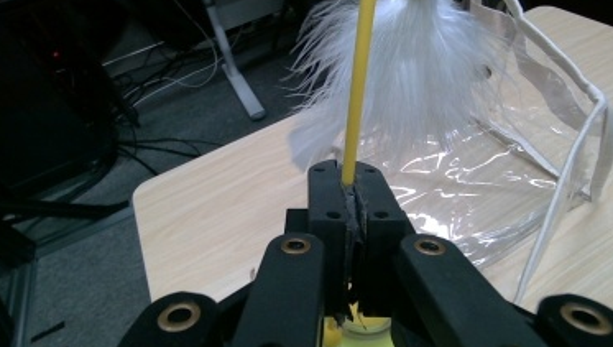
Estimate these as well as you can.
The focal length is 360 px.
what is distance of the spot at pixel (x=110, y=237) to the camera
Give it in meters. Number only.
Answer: 1.3
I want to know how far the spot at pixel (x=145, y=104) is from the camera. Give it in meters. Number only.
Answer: 1.8
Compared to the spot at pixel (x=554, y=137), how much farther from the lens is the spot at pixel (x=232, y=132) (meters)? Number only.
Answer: 1.1
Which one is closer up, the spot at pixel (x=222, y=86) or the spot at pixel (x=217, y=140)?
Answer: spot at pixel (x=217, y=140)
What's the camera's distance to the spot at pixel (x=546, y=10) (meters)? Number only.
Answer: 0.7
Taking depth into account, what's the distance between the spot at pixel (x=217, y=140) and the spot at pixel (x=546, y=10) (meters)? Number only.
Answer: 1.2
